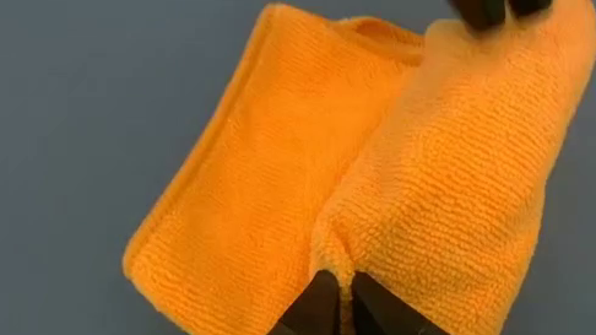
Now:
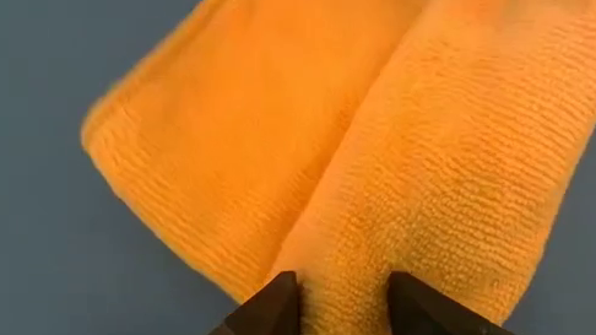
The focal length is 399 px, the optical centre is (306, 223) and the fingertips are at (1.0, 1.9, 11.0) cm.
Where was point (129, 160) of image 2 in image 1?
[164, 277]
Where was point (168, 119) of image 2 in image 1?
[192, 236]
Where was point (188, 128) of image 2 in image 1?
[210, 238]
